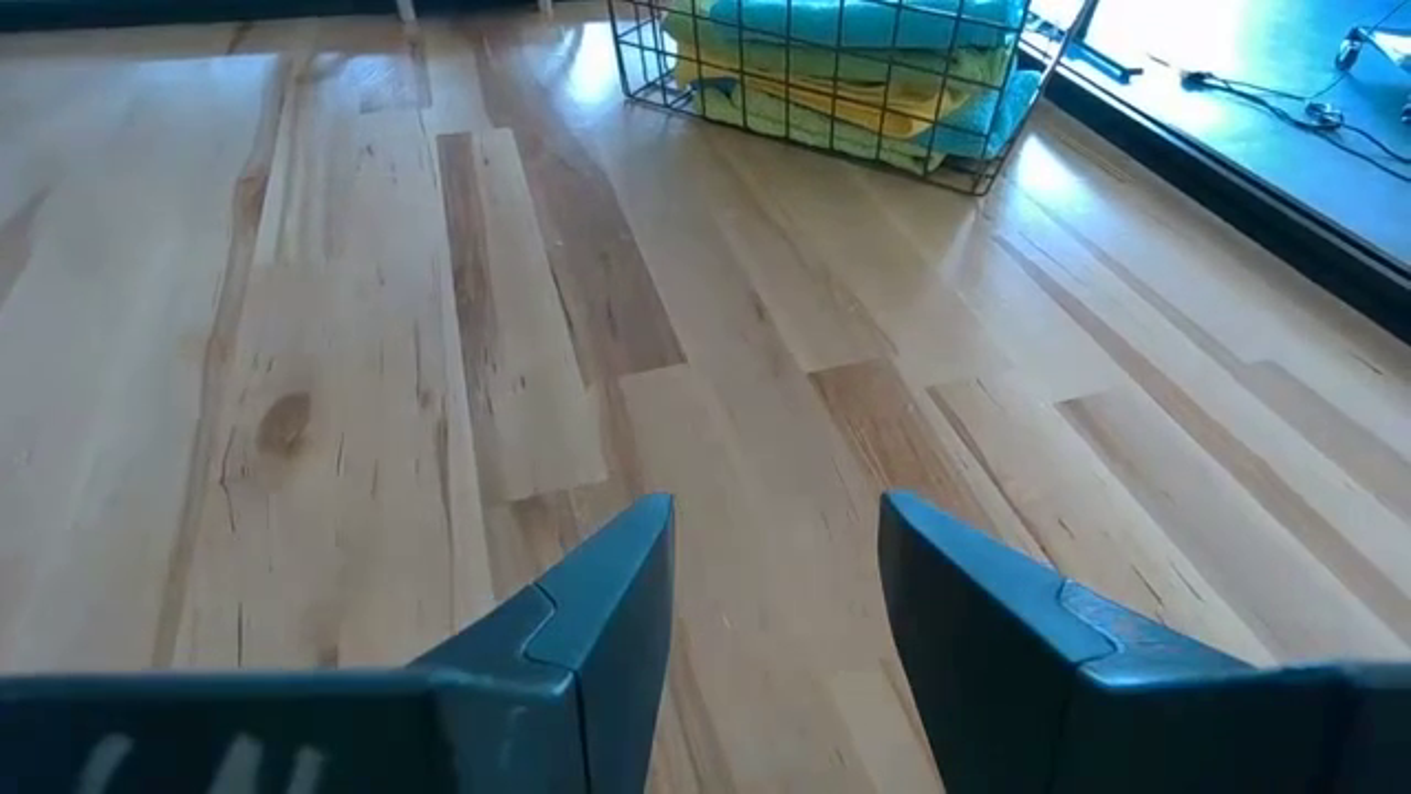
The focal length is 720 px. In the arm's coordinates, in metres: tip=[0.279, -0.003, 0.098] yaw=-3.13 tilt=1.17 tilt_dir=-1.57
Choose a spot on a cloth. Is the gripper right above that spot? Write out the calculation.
Cloth: at (913, 100)
Going straight down, the gripper lands at: (752, 779)
Offset right in the image ≈ 0.096 m
Offset up in the image ≈ 0.334 m
Image right, in the arm's axes = (cos(yaw), sin(yaw)) = (cos(-3.13), sin(-3.13)) = (-1.000, -0.012)
Image up, in the arm's axes = (-sin(yaw), cos(yaw)) = (0.012, -1.000)
Move = offset right * image right + offset up * image up = 0.096 * (-1.000, -0.012) + 0.334 * (0.012, -1.000) = (-0.092, -0.335) m
New position = tip + move = (0.279, -0.003) + (-0.092, -0.335) = (0.187, -0.338) m
Length of the move = sqrt((-0.092)^2 + (-0.335)^2) = 0.347 m
Lined up (within 0.02 m)? 0.347 >= 0.02, so no
